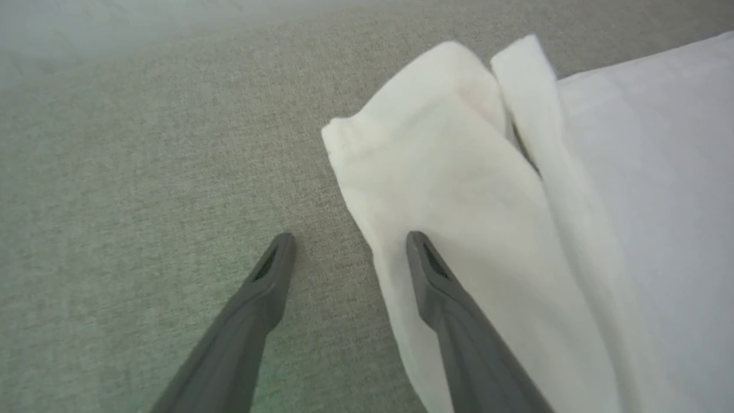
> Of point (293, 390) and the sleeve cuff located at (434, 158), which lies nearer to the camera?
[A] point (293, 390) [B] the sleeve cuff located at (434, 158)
A
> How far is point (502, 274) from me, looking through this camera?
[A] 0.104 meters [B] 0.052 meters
A
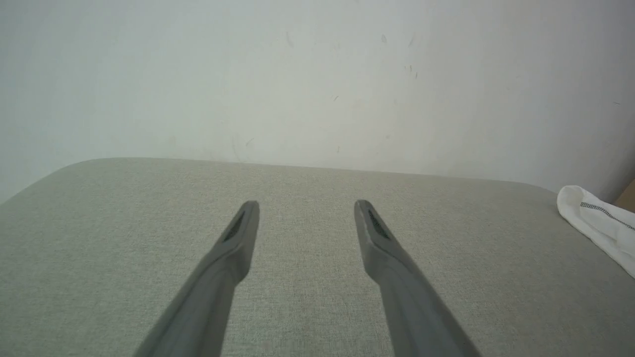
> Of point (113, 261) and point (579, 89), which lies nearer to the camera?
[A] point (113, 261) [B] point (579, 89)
A
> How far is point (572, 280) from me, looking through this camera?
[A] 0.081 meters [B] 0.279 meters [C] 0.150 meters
B
